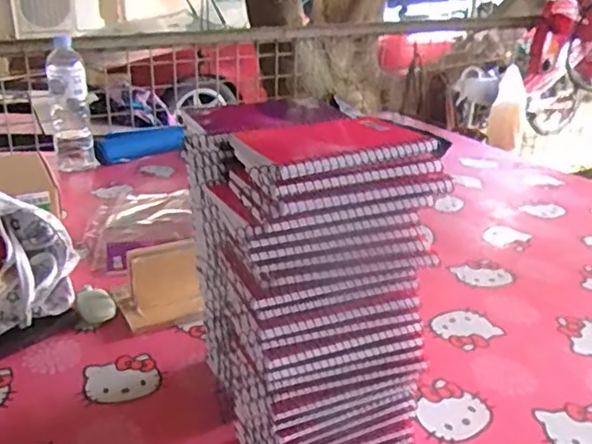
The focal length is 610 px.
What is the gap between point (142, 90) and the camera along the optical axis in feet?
5.33

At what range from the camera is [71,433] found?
1.852ft

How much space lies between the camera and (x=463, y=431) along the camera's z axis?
0.60m

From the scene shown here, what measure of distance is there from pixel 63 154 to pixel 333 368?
95.8 centimetres

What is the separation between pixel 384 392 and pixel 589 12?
1.48 m

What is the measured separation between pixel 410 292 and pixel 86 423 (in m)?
0.34

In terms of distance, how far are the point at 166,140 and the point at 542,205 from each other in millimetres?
753

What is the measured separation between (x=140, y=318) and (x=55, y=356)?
10.7 cm

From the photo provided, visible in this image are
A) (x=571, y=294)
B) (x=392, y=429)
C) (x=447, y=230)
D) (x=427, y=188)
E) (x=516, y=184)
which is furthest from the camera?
(x=516, y=184)

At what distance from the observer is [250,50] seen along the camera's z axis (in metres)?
1.53

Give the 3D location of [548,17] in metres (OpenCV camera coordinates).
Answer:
(0.740, -0.606, 1.859)

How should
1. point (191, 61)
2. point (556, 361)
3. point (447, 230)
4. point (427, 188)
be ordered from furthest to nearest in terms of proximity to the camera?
point (191, 61) > point (447, 230) > point (556, 361) > point (427, 188)

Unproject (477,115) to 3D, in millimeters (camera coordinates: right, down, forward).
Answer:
(538, -318, 1868)

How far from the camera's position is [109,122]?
1.58 metres

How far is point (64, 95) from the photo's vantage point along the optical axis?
115.9 centimetres

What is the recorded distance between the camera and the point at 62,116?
1.22m

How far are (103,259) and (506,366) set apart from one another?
0.56 meters

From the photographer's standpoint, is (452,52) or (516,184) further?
(452,52)

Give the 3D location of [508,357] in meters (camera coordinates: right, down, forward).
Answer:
(0.235, 0.151, 0.708)

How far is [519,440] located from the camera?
58.7 centimetres

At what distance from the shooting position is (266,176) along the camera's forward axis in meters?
0.40

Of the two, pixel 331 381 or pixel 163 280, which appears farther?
pixel 163 280

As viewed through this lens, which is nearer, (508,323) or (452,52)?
(508,323)
